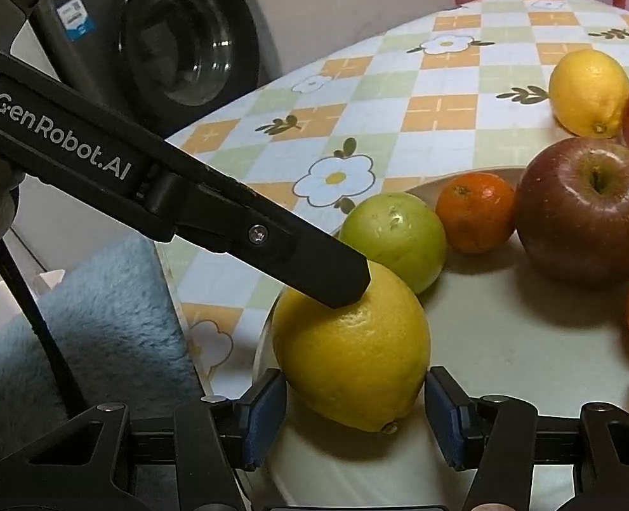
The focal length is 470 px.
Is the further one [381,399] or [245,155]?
[245,155]

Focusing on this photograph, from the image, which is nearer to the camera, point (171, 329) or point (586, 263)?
point (586, 263)

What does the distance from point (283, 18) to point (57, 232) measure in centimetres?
84.4

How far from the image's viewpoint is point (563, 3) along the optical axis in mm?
458

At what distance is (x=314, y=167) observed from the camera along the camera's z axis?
0.332m

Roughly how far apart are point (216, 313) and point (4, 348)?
15.0 cm

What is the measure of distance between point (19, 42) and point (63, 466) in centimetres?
99.9

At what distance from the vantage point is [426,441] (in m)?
0.162

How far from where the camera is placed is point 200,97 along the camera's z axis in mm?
1135

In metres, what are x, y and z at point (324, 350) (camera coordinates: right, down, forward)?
(0.003, 0.027, 0.132)

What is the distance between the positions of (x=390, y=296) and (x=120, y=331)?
0.212m

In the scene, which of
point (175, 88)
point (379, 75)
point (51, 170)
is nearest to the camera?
point (51, 170)

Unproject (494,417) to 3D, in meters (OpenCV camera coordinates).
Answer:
(0.038, 0.035, 0.092)

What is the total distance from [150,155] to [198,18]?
123.8cm

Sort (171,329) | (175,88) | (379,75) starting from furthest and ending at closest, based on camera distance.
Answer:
(175,88), (379,75), (171,329)

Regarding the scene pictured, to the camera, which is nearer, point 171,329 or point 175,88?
point 171,329

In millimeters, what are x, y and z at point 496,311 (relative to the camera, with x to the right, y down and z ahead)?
(78, 24, 193)

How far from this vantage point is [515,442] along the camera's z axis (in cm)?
7.4

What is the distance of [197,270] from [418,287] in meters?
0.150

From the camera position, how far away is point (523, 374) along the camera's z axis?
16.8 cm

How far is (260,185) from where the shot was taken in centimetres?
33.8

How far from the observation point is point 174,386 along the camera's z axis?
0.256m

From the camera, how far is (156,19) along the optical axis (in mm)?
1061
